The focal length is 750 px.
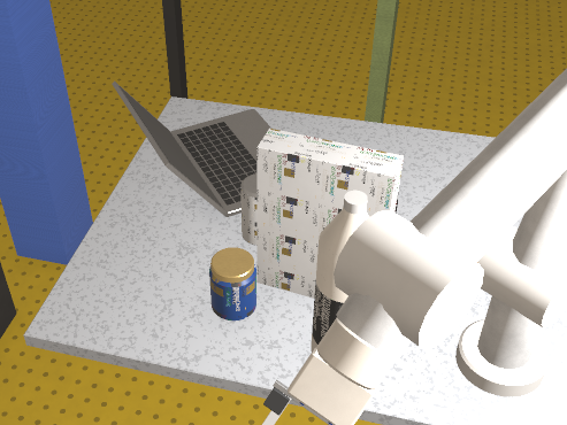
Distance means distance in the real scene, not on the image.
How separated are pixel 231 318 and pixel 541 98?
0.604 metres

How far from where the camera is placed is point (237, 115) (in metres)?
1.681

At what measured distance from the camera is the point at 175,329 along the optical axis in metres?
1.222

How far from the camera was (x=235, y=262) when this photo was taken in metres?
1.195

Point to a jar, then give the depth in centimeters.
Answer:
(232, 284), 118.1 centimeters

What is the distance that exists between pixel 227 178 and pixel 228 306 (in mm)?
371

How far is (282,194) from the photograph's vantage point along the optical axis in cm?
116.1

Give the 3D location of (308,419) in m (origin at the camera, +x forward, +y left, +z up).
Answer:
(2.188, -0.072, -0.601)

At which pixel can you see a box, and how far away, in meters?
(311, 200), 1.148 meters

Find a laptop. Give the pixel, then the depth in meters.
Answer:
(206, 152), 1.573 meters

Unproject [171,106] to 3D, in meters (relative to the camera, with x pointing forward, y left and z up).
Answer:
(1.728, 0.257, 0.245)

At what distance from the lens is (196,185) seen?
1358 millimetres

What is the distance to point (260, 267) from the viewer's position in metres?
1.279

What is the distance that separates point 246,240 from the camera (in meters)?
1.378

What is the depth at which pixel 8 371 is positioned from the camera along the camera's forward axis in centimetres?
227.8
